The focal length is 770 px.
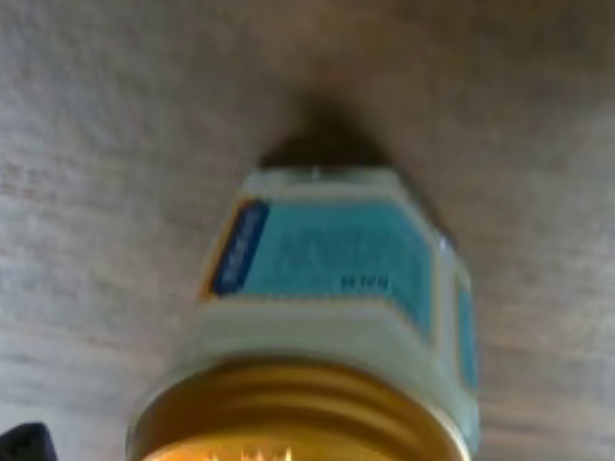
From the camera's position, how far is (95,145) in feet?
0.421

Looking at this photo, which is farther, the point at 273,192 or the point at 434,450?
the point at 273,192

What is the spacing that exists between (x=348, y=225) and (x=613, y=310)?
0.189 feet

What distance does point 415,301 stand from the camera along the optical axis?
0.098 meters

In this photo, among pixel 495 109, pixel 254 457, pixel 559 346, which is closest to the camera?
pixel 254 457

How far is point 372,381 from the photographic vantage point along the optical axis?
0.277 ft

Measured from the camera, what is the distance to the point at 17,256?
0.470 ft

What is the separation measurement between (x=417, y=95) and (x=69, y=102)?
0.054 meters

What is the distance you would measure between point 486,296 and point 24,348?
88mm

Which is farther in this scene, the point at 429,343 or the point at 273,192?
the point at 273,192

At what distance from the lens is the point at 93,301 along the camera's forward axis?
147 mm

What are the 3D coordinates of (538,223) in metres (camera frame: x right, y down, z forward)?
(0.039, -0.001, 0.125)

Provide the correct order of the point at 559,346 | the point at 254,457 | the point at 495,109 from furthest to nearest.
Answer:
the point at 559,346 → the point at 495,109 → the point at 254,457

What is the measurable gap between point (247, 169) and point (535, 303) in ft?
0.183

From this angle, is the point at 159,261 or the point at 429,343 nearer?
the point at 429,343

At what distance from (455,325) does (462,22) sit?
4.3cm

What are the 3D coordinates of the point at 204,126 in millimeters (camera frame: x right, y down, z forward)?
(-16, -16, 123)

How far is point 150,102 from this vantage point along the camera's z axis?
123mm

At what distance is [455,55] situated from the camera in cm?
10.9

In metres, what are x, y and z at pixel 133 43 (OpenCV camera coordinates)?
(-0.025, -0.028, 0.117)

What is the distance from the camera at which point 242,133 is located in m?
0.122

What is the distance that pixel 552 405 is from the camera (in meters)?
0.147

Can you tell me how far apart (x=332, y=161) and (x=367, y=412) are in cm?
4.9
